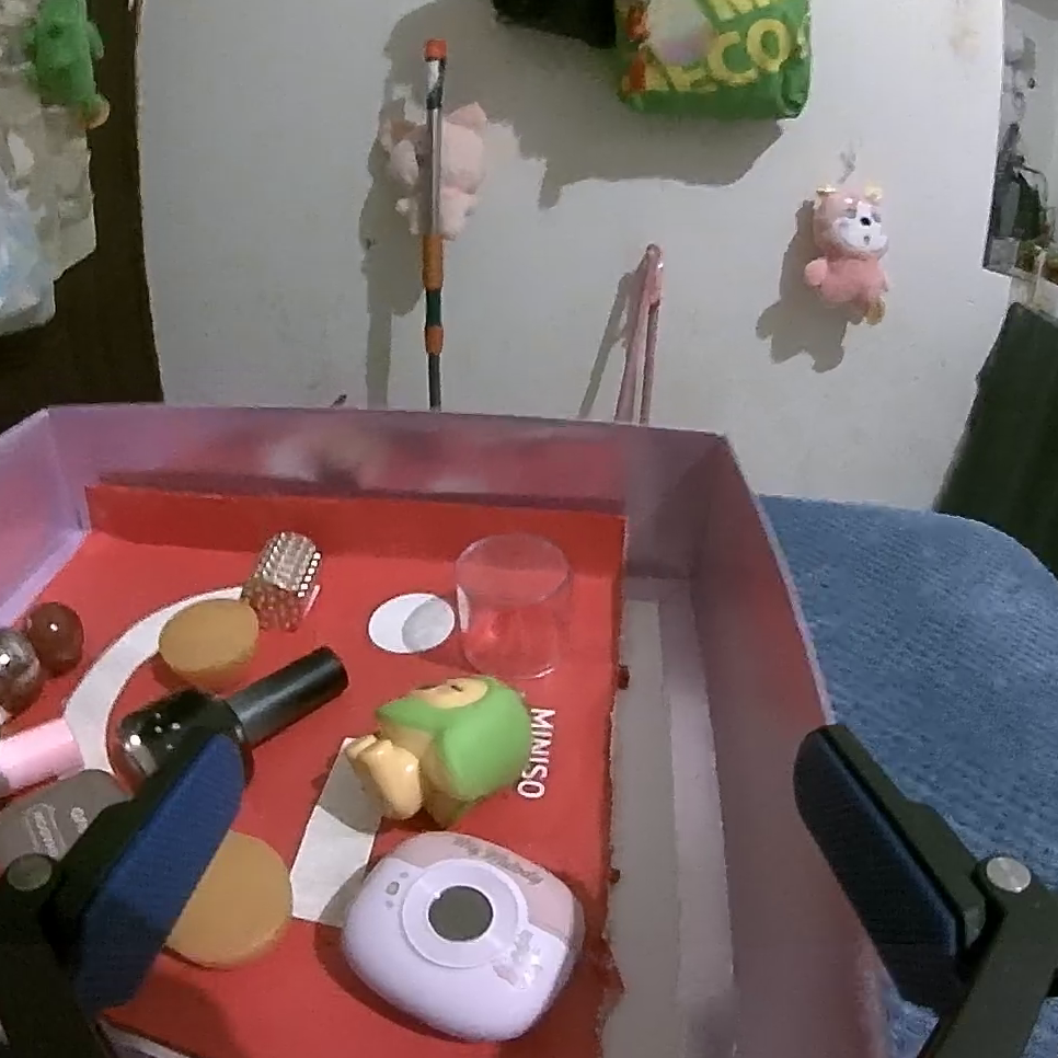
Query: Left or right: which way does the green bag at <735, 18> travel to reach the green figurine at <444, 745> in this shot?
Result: left
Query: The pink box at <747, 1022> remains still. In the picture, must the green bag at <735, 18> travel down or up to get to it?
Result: down
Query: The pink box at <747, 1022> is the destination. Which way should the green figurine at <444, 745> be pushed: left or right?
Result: right
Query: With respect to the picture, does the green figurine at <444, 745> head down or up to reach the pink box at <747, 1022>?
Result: down
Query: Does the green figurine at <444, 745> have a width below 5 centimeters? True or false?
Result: true
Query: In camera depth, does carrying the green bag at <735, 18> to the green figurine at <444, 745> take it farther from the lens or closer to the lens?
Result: closer
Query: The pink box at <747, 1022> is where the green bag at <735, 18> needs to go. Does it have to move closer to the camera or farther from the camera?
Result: closer
